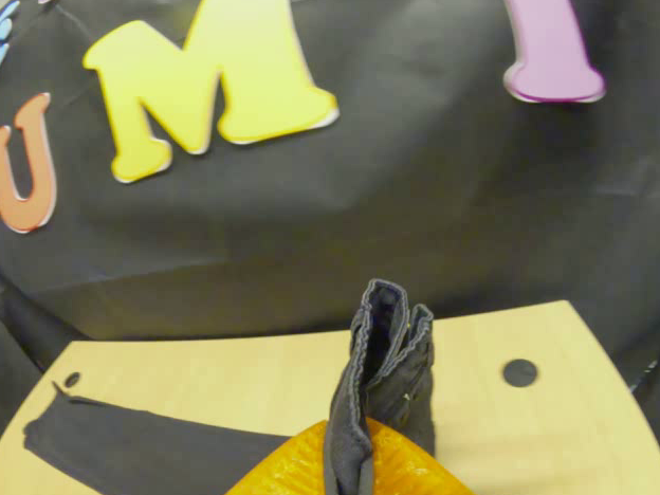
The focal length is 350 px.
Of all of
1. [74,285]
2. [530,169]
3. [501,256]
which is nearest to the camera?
[530,169]

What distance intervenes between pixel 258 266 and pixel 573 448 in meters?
0.482

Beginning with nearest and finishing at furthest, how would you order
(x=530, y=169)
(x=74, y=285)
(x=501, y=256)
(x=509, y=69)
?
(x=509, y=69) → (x=530, y=169) → (x=501, y=256) → (x=74, y=285)

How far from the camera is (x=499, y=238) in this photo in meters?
0.423

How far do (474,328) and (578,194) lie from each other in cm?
27.3

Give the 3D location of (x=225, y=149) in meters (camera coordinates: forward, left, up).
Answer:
(0.390, 0.128, 0.139)

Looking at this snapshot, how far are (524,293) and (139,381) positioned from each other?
2.235 ft

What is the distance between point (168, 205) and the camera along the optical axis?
430mm

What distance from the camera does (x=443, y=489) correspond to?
7.1cm

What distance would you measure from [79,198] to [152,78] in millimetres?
253

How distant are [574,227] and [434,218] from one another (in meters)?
0.221

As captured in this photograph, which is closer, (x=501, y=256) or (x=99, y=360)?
(x=501, y=256)

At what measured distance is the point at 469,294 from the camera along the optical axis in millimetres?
480

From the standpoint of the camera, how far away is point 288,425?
1.204 feet

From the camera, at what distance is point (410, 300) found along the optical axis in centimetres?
50.5

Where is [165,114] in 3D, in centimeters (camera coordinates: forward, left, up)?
(37.1, 21.2, 20.0)

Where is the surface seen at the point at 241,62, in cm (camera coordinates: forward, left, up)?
(33.7, 10.5, 25.1)

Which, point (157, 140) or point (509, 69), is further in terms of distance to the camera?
point (157, 140)

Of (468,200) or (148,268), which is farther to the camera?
(148,268)

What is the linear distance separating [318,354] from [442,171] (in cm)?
34.1

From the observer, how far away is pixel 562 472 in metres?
0.207

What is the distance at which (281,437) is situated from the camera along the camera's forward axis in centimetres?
34.2

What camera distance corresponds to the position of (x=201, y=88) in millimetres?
354
